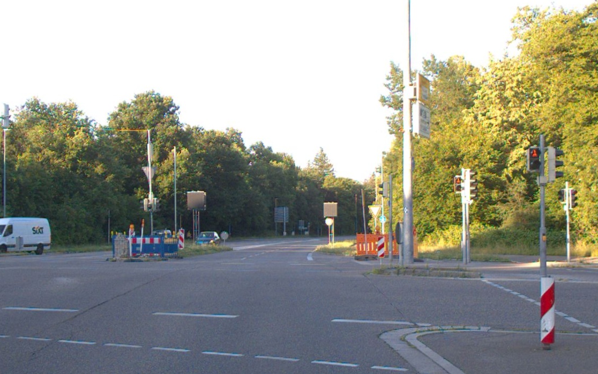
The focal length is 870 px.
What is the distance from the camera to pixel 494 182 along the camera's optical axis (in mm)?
63883

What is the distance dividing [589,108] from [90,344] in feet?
150

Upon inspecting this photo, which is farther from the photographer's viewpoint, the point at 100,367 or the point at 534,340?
the point at 534,340

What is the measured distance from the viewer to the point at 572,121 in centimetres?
5230

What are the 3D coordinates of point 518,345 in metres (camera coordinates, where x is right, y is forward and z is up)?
(2.64, 10.44, -1.82)

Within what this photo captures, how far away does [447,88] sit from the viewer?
255ft

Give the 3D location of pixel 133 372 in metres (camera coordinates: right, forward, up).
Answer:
(-1.69, 8.70, -1.80)

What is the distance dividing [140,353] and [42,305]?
22.1 feet

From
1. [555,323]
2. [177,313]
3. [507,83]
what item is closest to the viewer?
[555,323]

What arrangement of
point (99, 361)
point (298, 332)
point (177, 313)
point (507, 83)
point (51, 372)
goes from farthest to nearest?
point (507, 83) → point (177, 313) → point (298, 332) → point (99, 361) → point (51, 372)

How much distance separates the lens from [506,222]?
57.8 m

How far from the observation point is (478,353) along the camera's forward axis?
9.96 m

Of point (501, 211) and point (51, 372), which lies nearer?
point (51, 372)

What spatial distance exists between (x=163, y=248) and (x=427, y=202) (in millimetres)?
23854

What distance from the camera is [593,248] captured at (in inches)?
1706

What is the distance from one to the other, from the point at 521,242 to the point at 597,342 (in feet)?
129

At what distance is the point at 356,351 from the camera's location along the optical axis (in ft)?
33.0

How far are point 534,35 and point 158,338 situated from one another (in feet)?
197

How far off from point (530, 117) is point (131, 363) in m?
52.8

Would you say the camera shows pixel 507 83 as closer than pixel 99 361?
No

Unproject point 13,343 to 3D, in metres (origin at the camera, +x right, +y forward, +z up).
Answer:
(-3.59, 10.75, -1.87)

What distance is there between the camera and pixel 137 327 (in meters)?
12.4

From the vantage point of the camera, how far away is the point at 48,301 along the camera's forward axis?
54.2ft
